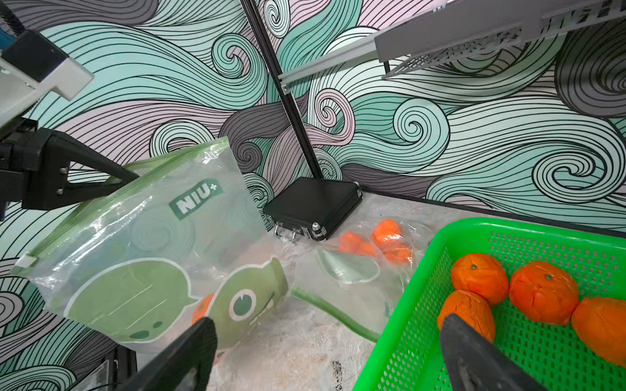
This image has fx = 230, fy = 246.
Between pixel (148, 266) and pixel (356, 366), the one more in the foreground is pixel (148, 266).
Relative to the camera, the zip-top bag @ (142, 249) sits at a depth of 266 millimetres.
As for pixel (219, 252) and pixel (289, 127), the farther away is pixel (289, 127).
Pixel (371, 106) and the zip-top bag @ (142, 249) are 578 millimetres apart.
